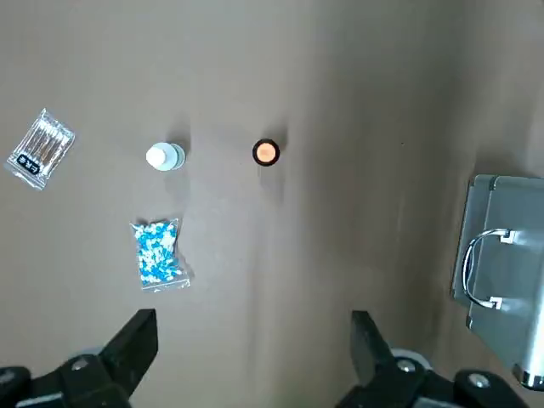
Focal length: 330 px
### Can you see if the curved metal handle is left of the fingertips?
Nope.

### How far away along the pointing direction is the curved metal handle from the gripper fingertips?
Ignoring sideways offset, the curved metal handle is ahead of the fingertips along the gripper's pointing direction by 0.284 m.

